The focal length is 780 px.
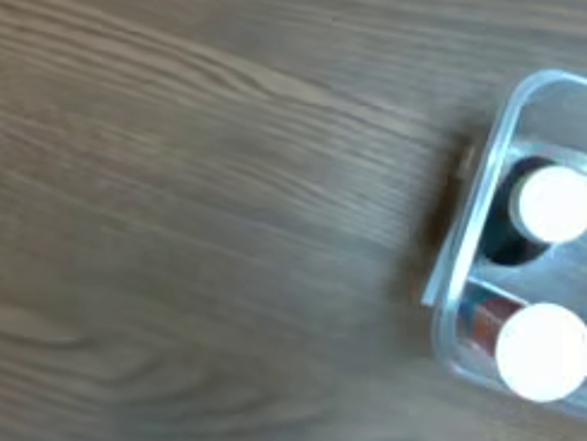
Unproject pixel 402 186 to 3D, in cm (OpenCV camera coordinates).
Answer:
(5.8, -1.8, 41.2)

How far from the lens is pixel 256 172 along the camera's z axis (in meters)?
0.414

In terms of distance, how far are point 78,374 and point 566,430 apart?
0.260 m

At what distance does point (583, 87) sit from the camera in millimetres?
412

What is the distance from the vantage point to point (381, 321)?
1.347 ft

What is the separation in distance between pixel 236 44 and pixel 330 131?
67mm

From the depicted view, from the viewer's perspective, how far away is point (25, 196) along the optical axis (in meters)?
0.415

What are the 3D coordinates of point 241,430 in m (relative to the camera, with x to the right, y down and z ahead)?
(-0.027, 0.110, 0.410)

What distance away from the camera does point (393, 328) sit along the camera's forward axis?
1.347ft

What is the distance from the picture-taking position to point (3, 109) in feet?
1.367

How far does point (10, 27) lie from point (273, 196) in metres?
0.163

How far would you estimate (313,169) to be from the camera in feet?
1.356

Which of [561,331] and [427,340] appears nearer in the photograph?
[561,331]

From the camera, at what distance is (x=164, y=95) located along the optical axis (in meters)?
0.416

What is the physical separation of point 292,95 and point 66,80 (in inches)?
4.66

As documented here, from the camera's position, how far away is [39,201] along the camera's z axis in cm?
41.5

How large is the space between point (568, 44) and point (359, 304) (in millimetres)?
179

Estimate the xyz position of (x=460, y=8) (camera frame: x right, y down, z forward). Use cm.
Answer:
(9.0, -11.3, 41.4)

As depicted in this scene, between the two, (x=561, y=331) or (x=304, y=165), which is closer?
(x=561, y=331)

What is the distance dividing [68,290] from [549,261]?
25.4 cm
